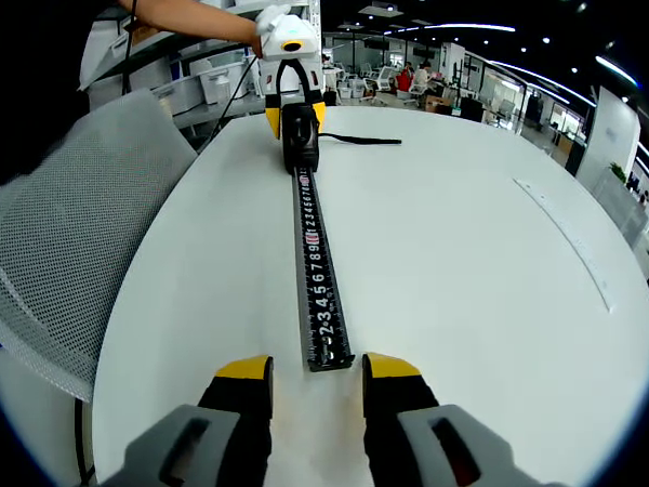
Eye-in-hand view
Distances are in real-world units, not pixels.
The straight-line distance between the spot at x=190, y=383 and the spot at x=216, y=103 is 57.1 inches.
As the crow flies, the spot at x=307, y=211 to the spot at x=199, y=393 is 6.9 inches.
In the comparison between the spot at x=304, y=195 and the spot at x=445, y=312, the closer to the camera is the spot at x=445, y=312.
